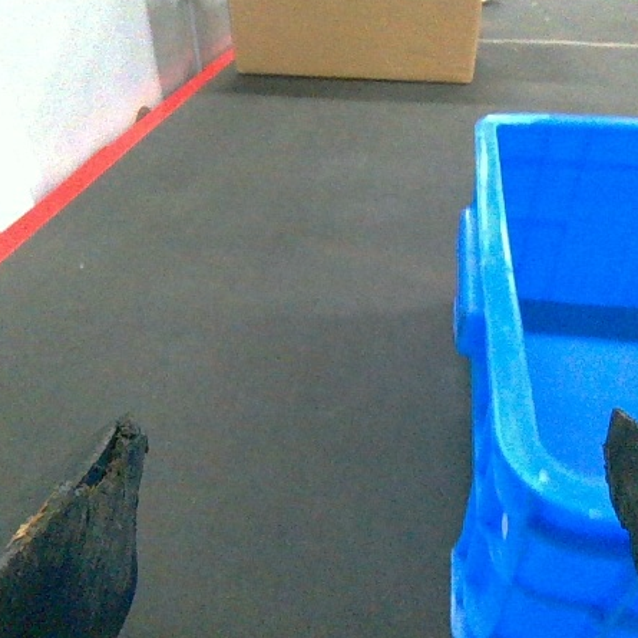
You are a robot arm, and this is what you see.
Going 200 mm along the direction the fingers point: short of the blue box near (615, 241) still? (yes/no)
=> Yes
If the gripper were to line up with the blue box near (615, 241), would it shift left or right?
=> right
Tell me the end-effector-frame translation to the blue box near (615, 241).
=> Right by 222 mm, down by 110 mm and forward by 345 mm
